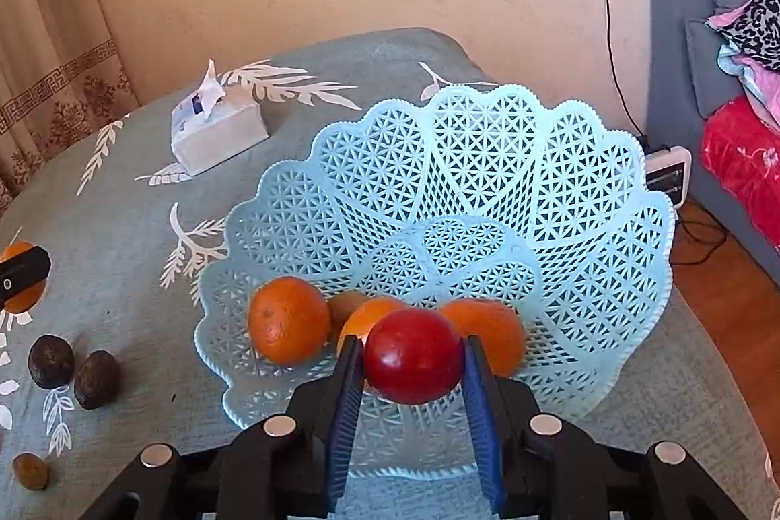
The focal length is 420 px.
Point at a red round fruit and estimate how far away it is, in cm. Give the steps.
Location: (414, 358)
Edges: (364, 355), (463, 355)
Apparent span = 463 - 364 = 99 px
Actual span ≈ 2.8 cm
Distance = focal length × actual span / apparent span = 420 × 2.8 / 99 = 11.9 cm
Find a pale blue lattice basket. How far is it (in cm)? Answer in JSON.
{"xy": [512, 200], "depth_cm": 23.1}
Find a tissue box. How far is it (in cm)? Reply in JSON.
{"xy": [213, 124], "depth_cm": 35.3}
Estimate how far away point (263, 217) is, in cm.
23.0
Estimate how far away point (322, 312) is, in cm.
17.3
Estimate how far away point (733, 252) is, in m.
1.025
